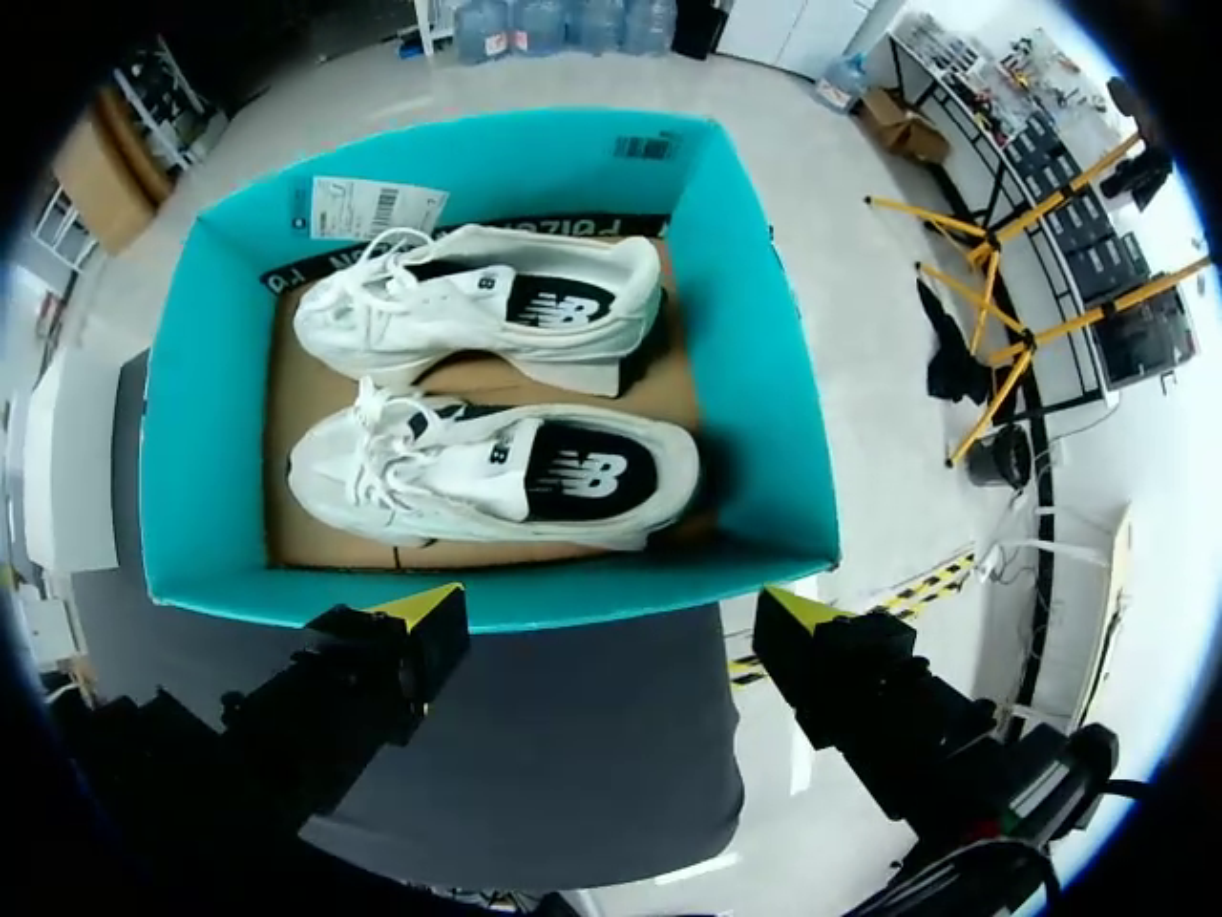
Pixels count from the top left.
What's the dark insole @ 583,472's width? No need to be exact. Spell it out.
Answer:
six centimetres
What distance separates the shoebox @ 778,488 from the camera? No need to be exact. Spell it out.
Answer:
twenty-one centimetres
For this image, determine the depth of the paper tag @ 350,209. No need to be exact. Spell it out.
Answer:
twenty-two centimetres
